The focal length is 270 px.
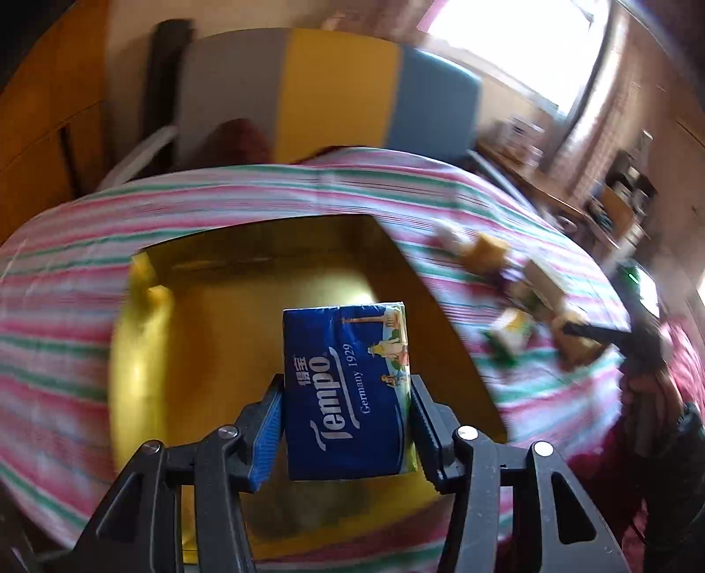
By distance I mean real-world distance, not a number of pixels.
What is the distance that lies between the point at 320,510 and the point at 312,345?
14.7 cm

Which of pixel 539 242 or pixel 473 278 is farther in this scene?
pixel 539 242

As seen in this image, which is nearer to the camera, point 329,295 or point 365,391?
point 365,391

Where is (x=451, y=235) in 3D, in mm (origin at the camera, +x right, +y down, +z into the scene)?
(156, -107, 370)

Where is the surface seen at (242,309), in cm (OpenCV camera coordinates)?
(-10.3, 0.1, 25.4)

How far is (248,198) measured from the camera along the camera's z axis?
37.0 centimetres

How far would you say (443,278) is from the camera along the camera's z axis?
34.3cm

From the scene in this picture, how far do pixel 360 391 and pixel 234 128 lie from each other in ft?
3.02

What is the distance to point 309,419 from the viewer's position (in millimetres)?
98

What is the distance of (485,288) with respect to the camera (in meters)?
0.35

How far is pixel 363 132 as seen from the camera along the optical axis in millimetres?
801

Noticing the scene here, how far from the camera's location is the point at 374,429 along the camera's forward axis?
0.10 m

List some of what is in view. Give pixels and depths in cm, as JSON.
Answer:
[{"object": "blue Tempo tissue pack", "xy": [348, 397], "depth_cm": 10.0}, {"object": "open golden box", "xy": [211, 335], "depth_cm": 23.1}]

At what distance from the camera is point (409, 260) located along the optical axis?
26.1cm

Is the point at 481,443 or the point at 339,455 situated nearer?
the point at 481,443

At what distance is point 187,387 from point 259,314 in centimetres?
9.9

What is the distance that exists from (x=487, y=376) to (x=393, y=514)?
6.89 inches

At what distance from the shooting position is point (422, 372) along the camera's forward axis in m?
0.25
